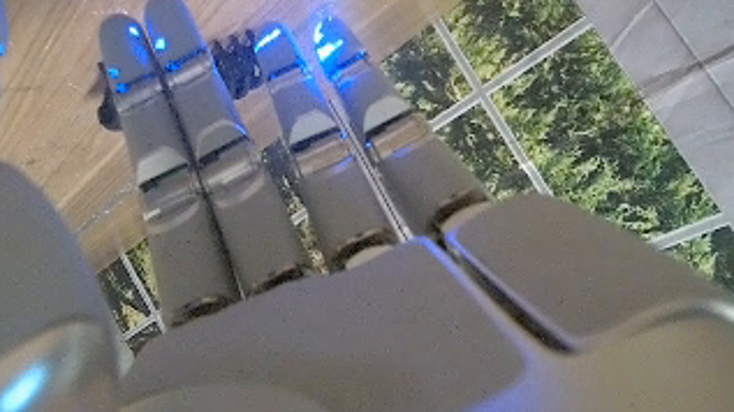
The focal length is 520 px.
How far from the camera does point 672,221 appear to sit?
1.806ft

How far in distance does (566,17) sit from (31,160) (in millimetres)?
495

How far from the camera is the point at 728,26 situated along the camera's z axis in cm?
49.5

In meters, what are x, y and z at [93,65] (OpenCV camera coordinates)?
(-0.138, -0.064, 0.235)

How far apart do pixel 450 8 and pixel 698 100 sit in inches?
9.24

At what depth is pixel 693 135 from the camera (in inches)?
20.69

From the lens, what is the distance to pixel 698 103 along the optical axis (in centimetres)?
51.7

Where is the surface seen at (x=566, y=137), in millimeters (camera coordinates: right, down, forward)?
(194, -67, 569)

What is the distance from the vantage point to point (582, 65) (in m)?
0.547

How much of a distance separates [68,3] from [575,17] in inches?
19.15

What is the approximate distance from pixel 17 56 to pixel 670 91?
53.3 centimetres

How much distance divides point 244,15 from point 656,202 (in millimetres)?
439

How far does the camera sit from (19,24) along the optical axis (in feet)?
0.571

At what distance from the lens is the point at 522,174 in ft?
1.958

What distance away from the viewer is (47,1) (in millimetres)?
172

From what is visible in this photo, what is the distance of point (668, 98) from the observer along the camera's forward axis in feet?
1.723

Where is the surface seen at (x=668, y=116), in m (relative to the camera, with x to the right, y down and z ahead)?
(0.267, -0.079, 0.529)
